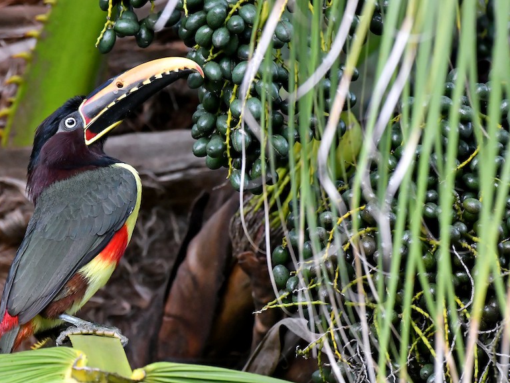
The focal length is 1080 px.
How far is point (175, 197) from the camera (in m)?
0.856
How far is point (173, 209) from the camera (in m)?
0.869
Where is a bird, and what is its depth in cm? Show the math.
Position in the image: (78, 206)
Opposite edges: (11, 352), (140, 64)
Span in pixels = √((140 - 11)² + (352 - 64)²) = 316 px
True span ≈ 21.0 cm
Depth = focal length · true span / span in pixels = 1080 · 21.0 / 316 = 71.8 cm
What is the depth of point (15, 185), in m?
0.810
